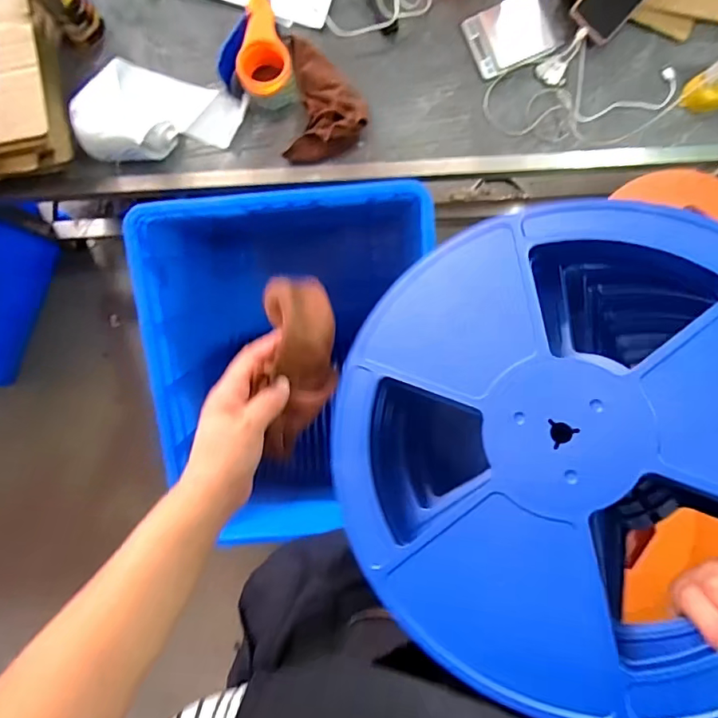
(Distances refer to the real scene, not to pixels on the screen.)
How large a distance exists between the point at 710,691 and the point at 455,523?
154 mm

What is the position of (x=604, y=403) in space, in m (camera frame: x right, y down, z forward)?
(0.154, 0.028, 0.313)

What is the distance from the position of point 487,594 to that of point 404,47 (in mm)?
833

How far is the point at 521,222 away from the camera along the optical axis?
36.4 cm

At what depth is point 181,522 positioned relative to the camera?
1.131 feet

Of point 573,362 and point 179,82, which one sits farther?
point 179,82

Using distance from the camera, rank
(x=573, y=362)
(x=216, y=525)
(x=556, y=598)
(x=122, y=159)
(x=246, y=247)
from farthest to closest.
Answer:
1. (x=246, y=247)
2. (x=122, y=159)
3. (x=216, y=525)
4. (x=573, y=362)
5. (x=556, y=598)

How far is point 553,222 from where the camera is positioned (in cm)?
35.7

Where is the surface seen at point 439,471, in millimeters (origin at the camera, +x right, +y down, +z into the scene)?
(73, 102, 451)

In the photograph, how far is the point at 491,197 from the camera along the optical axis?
1.255 meters

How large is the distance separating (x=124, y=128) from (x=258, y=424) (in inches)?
24.40

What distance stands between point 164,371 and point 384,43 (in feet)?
2.152

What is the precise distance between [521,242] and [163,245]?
0.691 metres

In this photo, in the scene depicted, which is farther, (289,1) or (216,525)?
(289,1)

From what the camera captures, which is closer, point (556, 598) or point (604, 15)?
point (556, 598)

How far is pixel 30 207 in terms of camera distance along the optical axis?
109.5cm

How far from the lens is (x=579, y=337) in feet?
1.313

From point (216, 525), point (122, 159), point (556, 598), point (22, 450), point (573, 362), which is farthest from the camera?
point (22, 450)

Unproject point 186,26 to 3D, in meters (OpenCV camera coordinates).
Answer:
(-0.285, -0.548, 0.819)

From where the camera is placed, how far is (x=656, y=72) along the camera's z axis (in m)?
0.817

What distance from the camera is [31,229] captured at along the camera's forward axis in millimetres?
1119

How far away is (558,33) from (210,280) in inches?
29.97

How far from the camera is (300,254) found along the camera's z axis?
47.37 inches
